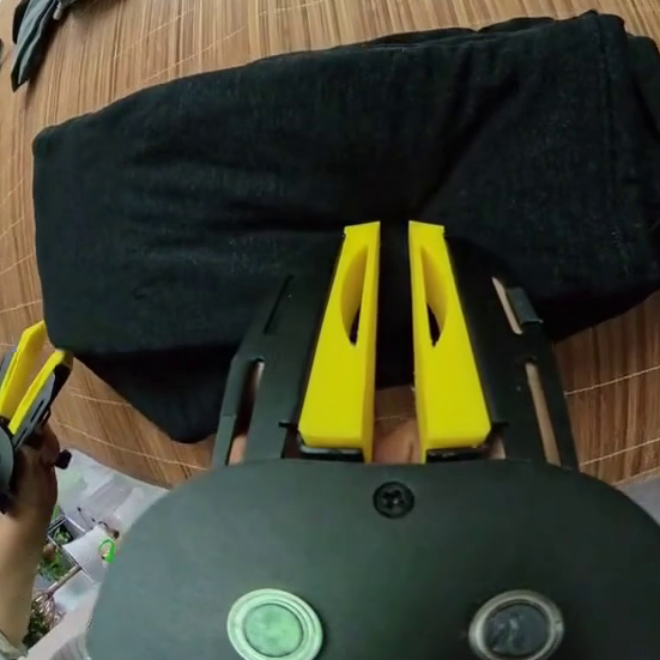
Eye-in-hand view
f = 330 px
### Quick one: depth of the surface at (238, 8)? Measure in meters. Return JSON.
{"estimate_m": 0.211}

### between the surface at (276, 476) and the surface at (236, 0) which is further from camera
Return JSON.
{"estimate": "surface at (236, 0)"}

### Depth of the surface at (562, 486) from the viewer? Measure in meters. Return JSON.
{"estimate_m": 0.047}

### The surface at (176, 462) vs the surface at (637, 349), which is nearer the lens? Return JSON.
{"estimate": "surface at (637, 349)"}

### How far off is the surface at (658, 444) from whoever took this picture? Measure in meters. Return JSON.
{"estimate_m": 0.197}

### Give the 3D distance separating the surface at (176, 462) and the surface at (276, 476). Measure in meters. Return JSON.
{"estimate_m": 0.413}

